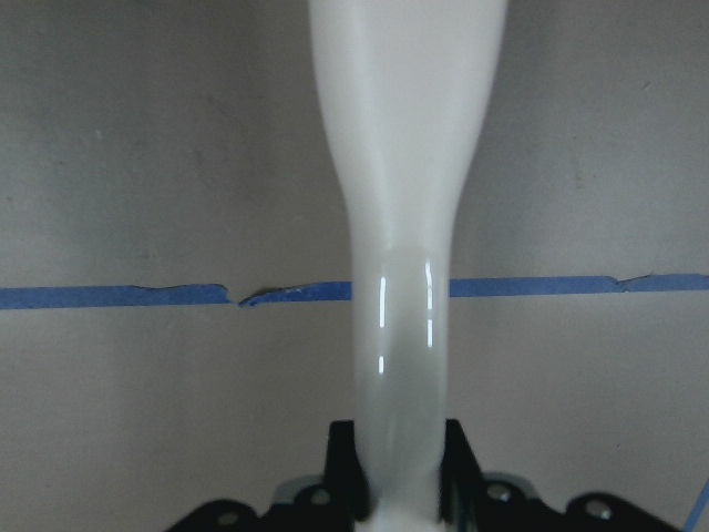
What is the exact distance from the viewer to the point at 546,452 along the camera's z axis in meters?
0.310

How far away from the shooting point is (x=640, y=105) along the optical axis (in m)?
0.219

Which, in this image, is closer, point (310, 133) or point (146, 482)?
point (310, 133)

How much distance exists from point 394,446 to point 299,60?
5.43 inches

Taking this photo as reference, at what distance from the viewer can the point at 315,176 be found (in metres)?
0.209

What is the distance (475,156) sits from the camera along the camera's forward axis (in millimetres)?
217

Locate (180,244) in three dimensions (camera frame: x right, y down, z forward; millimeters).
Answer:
(-75, -8, 212)

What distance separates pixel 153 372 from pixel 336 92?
0.567 ft

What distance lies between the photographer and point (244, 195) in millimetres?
207

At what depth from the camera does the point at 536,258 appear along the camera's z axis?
246mm

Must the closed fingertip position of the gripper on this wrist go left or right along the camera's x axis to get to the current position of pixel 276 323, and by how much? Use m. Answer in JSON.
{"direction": "left", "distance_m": 0.050}

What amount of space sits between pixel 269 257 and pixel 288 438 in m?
0.106

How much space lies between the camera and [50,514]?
0.265 m

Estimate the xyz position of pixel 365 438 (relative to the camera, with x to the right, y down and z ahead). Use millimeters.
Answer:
(1, 45, 132)

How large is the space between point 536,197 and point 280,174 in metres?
0.114

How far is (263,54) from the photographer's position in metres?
0.185

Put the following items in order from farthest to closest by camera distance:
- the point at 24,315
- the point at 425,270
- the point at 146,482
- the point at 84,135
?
the point at 146,482 > the point at 24,315 > the point at 84,135 > the point at 425,270

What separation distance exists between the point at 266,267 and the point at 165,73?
8.6 cm

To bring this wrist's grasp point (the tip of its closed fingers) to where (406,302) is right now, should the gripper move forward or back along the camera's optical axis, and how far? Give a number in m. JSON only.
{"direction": "back", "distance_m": 0.033}

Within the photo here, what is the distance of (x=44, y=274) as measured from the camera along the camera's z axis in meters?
0.208

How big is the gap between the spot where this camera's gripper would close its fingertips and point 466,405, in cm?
13.2

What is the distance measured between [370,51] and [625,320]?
22.5 cm

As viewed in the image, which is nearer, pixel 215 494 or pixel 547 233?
pixel 547 233

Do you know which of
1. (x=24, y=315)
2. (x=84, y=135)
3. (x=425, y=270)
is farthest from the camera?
(x=24, y=315)

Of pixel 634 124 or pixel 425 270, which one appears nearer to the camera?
pixel 425 270

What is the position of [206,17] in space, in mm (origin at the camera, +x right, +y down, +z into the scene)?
(-54, -85, 177)

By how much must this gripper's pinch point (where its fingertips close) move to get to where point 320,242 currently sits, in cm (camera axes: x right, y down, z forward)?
(-2.8, -6.9, 6.3)
